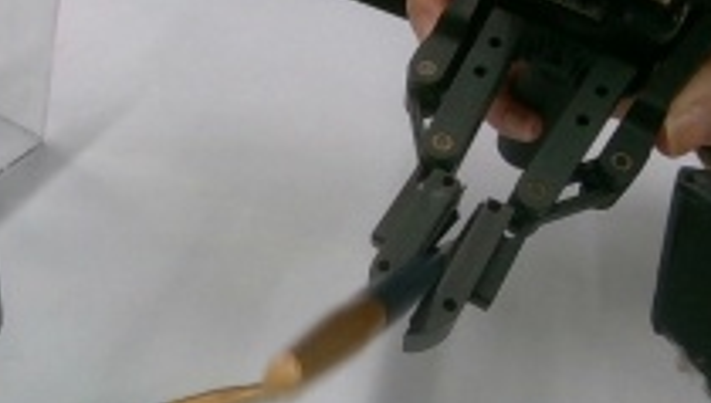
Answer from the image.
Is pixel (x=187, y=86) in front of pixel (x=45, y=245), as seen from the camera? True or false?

false

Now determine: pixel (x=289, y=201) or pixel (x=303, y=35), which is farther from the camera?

pixel (x=303, y=35)

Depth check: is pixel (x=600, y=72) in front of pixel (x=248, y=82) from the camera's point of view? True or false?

true

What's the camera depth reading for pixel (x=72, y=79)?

34.7 cm

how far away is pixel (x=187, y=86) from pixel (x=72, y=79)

5.9 cm

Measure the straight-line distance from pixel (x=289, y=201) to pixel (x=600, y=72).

16.6 cm

